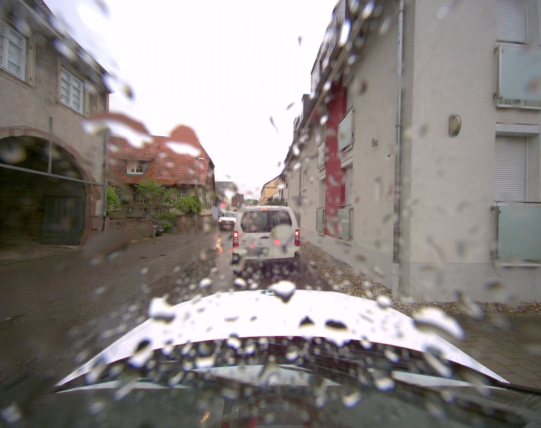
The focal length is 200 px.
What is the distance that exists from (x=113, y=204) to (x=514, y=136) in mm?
14386

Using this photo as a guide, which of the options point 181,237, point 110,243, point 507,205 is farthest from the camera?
point 181,237

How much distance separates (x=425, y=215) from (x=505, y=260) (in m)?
1.86

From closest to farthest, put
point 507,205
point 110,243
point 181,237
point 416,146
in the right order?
point 416,146
point 507,205
point 110,243
point 181,237

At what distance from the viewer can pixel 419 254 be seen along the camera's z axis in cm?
367

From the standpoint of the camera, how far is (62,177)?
7007 millimetres

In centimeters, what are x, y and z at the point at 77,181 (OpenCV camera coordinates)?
(-798, -124, 821)

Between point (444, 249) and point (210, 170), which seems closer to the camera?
point (444, 249)

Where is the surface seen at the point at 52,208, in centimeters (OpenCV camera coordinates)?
(-890, -16, 810)

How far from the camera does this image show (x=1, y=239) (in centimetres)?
798

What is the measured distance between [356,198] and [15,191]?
12866 mm

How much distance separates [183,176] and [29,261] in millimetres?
14424

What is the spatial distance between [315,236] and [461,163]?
6.70m

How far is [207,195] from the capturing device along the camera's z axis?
75.5 ft

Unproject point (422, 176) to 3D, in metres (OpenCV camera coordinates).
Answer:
(2.73, -0.66, 3.73)

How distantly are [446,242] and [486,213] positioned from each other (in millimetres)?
928

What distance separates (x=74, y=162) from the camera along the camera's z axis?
316 inches

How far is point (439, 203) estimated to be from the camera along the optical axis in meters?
3.74

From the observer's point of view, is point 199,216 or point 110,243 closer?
point 110,243

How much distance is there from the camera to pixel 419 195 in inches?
146

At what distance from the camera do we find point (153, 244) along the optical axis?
10015 millimetres

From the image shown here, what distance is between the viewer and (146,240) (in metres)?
11.0
